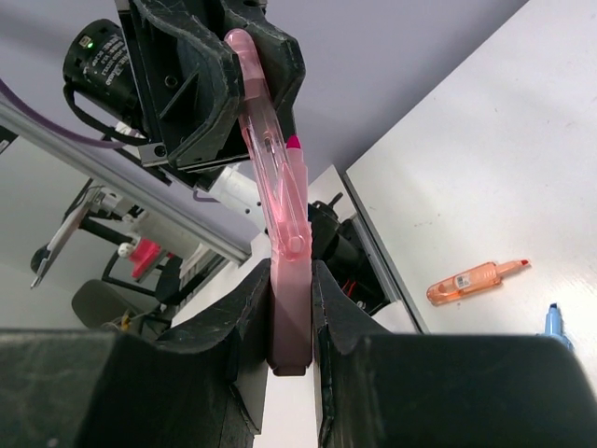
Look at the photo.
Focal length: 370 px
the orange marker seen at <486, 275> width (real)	25 mm.
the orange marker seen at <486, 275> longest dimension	112 mm.
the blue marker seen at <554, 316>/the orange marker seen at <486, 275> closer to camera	The blue marker.
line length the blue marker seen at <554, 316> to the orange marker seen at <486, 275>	77 mm.
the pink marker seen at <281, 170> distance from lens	126 mm.
